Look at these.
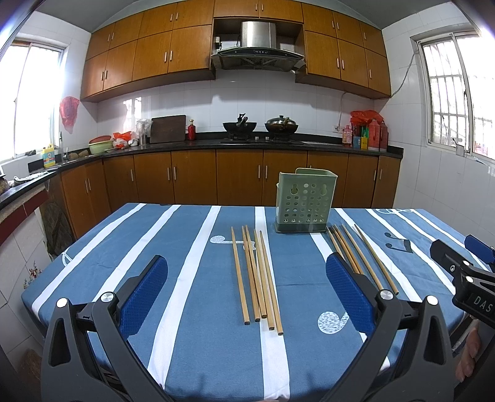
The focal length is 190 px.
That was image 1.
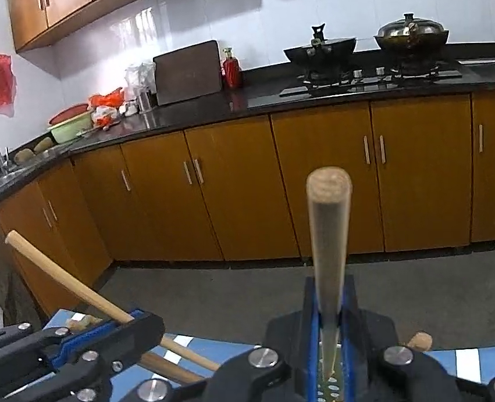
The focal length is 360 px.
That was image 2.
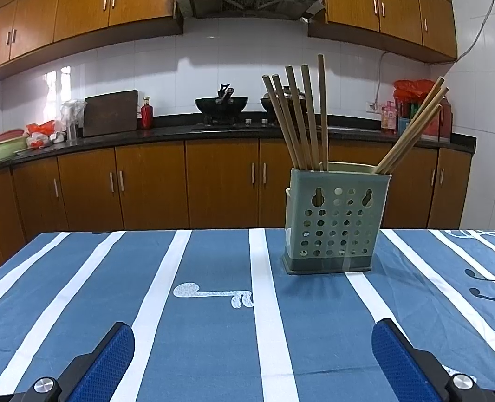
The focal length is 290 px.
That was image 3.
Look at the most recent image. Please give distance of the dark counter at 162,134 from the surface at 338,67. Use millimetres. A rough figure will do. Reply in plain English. Close to 1383 mm.
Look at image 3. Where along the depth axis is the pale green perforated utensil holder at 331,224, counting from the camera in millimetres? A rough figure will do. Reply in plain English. Roughly 360 mm.
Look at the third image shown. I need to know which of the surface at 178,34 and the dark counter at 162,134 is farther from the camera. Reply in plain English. The surface at 178,34, by depth.
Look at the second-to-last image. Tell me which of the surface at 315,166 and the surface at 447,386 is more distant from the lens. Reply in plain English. My answer is the surface at 315,166.
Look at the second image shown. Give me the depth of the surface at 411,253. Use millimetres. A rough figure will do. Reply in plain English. 1467 mm or so.
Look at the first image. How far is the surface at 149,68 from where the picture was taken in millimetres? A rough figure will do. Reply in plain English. 1347 mm or so.
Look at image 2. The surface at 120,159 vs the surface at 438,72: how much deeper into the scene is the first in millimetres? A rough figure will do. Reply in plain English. The gap is 415 mm.
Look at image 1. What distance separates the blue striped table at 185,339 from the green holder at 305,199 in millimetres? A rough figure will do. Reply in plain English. 355 mm or so.
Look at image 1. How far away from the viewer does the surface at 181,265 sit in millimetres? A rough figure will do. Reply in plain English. Close to 317 mm.
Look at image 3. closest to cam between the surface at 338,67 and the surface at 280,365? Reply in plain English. The surface at 280,365, it seems.
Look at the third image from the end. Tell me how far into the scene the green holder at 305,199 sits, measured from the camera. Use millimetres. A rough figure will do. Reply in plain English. 412 mm from the camera.
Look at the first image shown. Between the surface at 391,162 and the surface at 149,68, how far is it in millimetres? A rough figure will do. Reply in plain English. About 2623 mm apart.
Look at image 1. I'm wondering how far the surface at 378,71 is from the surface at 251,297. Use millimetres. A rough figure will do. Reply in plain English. 2466 mm
